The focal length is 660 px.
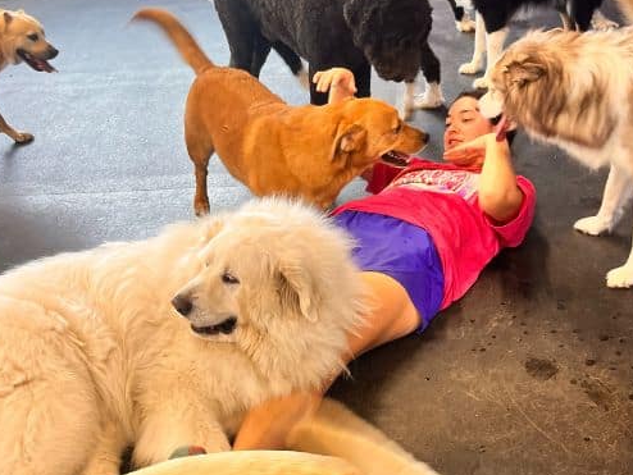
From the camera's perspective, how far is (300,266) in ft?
4.84

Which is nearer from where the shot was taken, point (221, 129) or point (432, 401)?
point (432, 401)

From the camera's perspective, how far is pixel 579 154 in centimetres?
205

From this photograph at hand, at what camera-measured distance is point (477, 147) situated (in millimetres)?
2324

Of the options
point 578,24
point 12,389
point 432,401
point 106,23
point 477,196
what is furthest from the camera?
point 106,23

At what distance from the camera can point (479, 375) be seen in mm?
1821

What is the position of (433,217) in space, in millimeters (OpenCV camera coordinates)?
(368, -64, 2059)

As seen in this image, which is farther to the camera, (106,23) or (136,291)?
(106,23)

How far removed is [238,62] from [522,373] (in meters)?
2.08

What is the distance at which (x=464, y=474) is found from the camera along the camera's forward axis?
5.12 ft

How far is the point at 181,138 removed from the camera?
11.0 feet

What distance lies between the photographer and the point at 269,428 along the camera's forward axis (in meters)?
1.56

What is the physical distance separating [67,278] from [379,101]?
107 cm

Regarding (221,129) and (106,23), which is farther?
(106,23)

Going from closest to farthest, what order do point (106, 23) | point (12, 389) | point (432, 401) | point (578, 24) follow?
point (12, 389), point (432, 401), point (578, 24), point (106, 23)

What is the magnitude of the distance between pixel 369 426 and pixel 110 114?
2691mm

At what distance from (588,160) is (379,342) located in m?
0.88

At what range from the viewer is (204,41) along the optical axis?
4510mm

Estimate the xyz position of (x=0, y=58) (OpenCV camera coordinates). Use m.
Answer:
(-1.67, -0.95, 3.50)

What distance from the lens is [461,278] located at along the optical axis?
208 centimetres

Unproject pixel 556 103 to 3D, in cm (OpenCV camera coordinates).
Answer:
(71, -40, 194)

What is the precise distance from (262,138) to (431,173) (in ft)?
2.05

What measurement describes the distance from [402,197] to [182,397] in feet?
3.29
